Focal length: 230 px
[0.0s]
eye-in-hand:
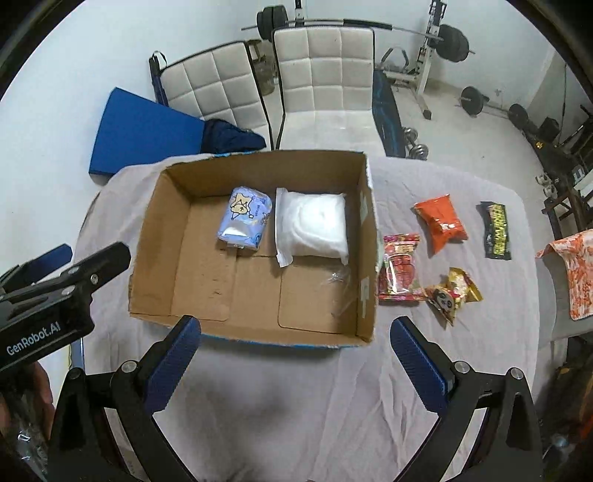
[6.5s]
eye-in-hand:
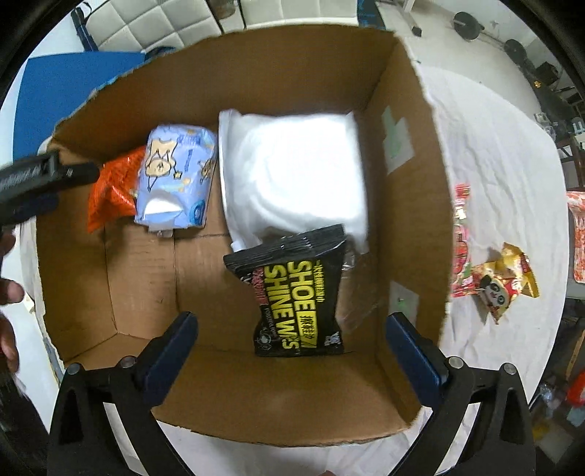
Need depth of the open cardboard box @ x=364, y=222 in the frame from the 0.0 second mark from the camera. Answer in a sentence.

The open cardboard box @ x=364, y=222 in the frame from the 0.0 second mark appears at a camera distance of 0.304 metres.

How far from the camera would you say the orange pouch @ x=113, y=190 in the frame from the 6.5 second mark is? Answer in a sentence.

The depth of the orange pouch @ x=113, y=190 in the frame from the 6.5 second mark is 0.160 metres.

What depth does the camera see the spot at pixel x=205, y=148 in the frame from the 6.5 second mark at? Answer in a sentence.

Measured from the camera, the spot at pixel x=205, y=148 in the frame from the 6.5 second mark is 0.175 metres away.

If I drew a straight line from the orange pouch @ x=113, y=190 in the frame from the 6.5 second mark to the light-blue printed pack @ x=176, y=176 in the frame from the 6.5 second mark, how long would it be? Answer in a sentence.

The actual distance between the orange pouch @ x=113, y=190 in the frame from the 6.5 second mark and the light-blue printed pack @ x=176, y=176 in the frame from the 6.5 second mark is close to 0.071 metres.

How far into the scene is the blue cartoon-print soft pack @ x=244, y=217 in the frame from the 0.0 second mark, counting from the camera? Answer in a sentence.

The depth of the blue cartoon-print soft pack @ x=244, y=217 in the frame from the 0.0 second mark is 0.352 metres.

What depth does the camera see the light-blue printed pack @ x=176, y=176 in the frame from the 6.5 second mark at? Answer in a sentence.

The distance between the lens and the light-blue printed pack @ x=176, y=176 in the frame from the 6.5 second mark is 0.167 metres.

